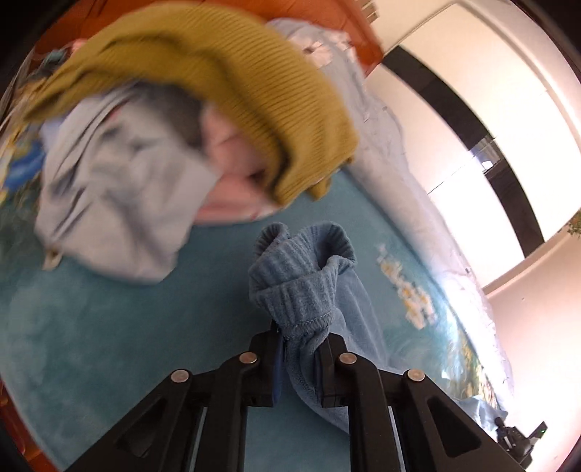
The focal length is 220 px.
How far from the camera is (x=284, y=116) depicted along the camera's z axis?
0.462 ft

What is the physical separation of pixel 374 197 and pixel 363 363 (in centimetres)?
52.7

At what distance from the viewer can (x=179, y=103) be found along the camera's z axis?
0.431 ft

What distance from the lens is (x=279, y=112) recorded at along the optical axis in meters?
0.137

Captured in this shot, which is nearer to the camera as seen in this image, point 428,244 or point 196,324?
point 196,324

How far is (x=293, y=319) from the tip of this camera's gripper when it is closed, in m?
0.040

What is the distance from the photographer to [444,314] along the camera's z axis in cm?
48.6

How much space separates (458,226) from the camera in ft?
4.842

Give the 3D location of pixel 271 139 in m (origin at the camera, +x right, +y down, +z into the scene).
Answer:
(-0.017, -0.088, 0.151)

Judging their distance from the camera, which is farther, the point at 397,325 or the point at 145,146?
the point at 397,325

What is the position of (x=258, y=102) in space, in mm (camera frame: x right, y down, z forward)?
(-26, -110, 131)

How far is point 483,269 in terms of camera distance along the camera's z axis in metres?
1.464

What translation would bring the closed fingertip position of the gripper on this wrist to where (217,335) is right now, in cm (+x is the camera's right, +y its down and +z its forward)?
(-5.7, 2.4, 2.0)

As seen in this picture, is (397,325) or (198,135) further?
(397,325)

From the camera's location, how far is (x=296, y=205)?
1.022ft

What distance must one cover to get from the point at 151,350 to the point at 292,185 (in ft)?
0.591

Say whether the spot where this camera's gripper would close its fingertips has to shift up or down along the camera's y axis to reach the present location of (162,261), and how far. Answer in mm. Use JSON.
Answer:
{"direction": "up", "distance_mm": 30}

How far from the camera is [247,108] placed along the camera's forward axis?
13.6 centimetres

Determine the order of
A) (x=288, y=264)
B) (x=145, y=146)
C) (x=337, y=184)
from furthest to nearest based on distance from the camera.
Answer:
(x=337, y=184), (x=145, y=146), (x=288, y=264)

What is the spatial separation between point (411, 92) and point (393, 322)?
5.941 ft

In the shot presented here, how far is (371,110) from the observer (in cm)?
70.5

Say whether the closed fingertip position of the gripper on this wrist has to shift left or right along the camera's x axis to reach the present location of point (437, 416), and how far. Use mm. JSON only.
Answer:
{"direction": "right", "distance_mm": 46}

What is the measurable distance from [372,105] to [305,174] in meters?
0.803

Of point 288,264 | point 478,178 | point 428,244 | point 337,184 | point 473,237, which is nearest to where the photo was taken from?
point 288,264

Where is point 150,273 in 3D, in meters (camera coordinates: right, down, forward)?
(-0.101, 0.013, 0.133)

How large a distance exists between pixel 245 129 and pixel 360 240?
11.68 inches

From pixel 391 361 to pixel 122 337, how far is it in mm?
304
